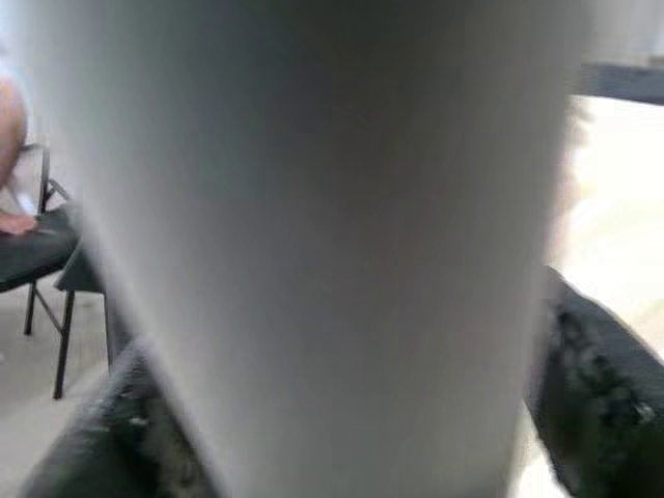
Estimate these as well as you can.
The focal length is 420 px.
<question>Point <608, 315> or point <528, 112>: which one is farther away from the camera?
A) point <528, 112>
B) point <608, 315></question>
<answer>B)</answer>
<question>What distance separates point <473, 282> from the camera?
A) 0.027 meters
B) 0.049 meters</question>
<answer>B)</answer>
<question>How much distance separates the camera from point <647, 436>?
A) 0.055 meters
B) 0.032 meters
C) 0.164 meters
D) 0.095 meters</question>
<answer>A)</answer>
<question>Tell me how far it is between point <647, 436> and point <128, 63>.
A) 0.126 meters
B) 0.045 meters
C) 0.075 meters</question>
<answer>C)</answer>
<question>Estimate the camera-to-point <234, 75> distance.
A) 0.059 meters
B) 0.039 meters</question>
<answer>B)</answer>
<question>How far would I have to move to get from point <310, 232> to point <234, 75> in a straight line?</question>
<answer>0.017 meters</answer>
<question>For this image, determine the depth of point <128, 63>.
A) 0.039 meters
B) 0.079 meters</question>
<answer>A)</answer>
